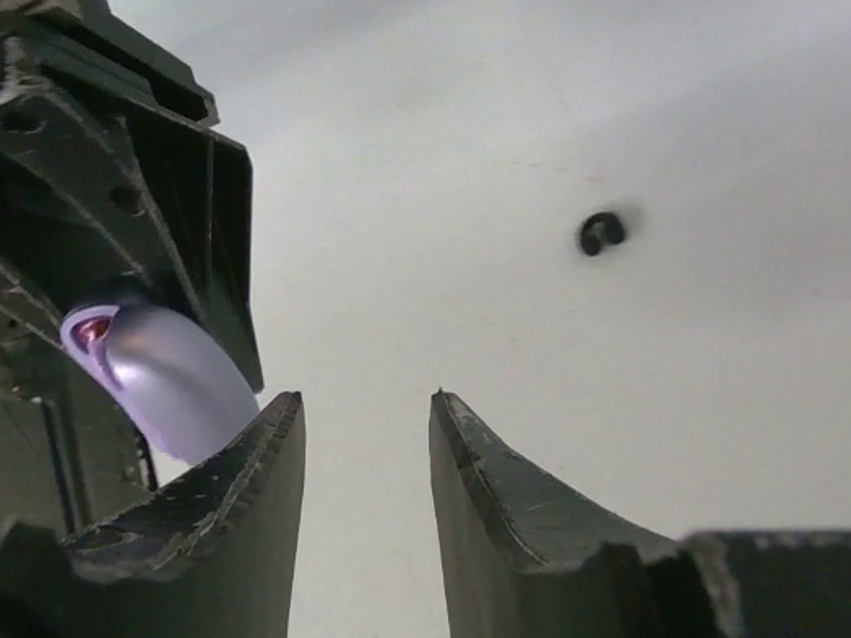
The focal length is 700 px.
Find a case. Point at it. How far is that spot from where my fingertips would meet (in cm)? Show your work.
Where the fingertips would meet: pixel (367, 406), depth ≈ 14.9 cm
Case: pixel (161, 372), depth ≈ 18.6 cm
Ahead = object depth − fingertip depth = 18.6 − 14.9 = 3.7 cm
Right of the fingertips ≈ -5.5 cm
Down from the fingertips ≈ -0.5 cm
Distance = √(ahead² + right² + down²) = √(3.7² + (-5.5)² + (-0.5)²) = 6.6 cm
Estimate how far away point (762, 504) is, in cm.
35.6
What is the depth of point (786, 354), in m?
0.362
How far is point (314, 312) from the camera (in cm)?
42.3
